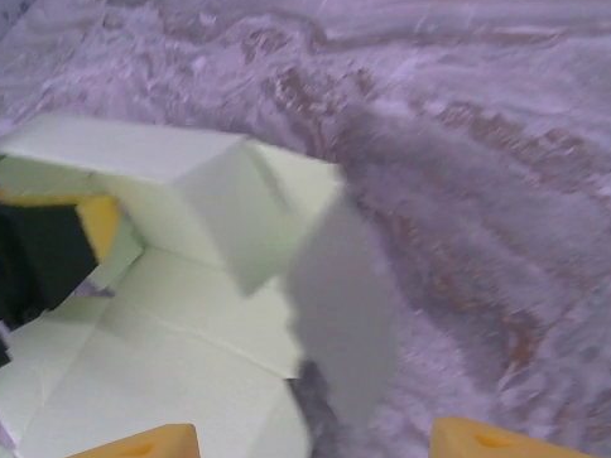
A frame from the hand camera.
> What's the range from the camera to point column 437, row 57? (Unit: m) No need to be exact. Number only.
0.39
> Say the depth of point column 155, row 72. (Unit: m) No need to be exact. Number only.
0.51
> Checking: how far is point column 573, row 326 from my camera right now? (Unit: m) No need to be exact. Number only.
0.26
